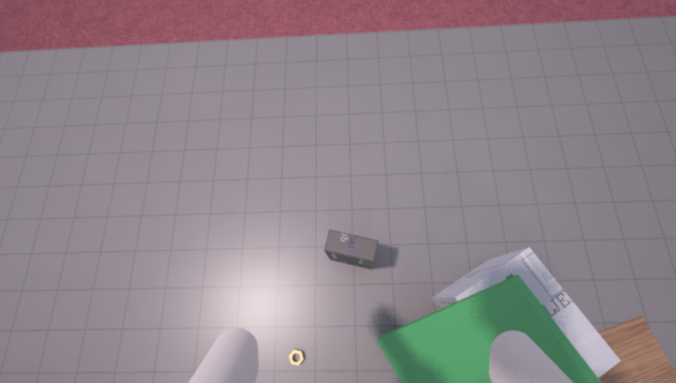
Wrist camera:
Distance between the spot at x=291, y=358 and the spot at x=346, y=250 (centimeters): 10.1 centimetres
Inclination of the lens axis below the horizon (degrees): 72 deg
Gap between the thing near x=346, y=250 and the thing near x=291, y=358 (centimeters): 7.2 centimetres
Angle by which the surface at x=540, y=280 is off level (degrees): 0 deg
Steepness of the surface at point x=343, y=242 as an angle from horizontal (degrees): 0 deg
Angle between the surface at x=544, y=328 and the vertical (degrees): 37 deg
